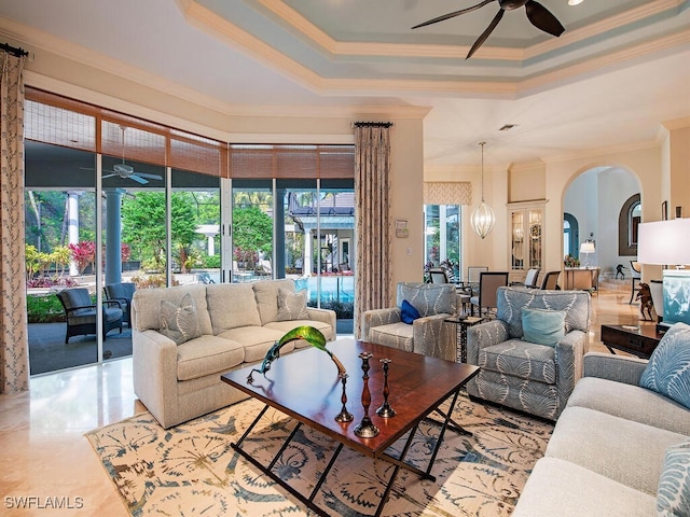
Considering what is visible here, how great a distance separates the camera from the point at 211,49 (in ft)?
11.5

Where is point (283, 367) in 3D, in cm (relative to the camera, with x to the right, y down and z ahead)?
(-43, 76, 239)

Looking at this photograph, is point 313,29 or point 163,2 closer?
point 163,2

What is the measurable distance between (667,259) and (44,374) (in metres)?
5.63

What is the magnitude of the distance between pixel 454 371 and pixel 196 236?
3.96m

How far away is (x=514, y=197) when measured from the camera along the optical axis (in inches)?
318

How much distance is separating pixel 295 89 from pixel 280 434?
3.94 m

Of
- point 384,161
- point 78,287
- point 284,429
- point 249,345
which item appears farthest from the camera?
point 384,161

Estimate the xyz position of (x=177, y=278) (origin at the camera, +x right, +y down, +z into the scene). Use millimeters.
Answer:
(-2285, 272, 4668)

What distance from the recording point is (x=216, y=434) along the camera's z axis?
2.40m

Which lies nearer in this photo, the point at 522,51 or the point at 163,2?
the point at 163,2

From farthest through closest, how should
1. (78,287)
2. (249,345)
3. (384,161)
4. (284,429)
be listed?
(384,161) > (78,287) > (249,345) > (284,429)

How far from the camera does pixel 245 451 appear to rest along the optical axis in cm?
216

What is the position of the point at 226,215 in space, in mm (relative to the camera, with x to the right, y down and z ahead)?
(-1723, -622, 5000)

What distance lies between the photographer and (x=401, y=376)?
217 cm

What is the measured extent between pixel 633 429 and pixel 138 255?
489cm

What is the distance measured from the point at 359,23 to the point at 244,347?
132 inches

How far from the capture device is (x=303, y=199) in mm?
5336

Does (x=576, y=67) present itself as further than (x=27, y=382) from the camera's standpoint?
Yes

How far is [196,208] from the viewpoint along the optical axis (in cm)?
482

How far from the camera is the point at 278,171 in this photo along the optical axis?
5.11 m

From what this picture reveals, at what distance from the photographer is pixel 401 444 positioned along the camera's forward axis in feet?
7.37

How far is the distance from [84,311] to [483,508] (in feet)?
14.4
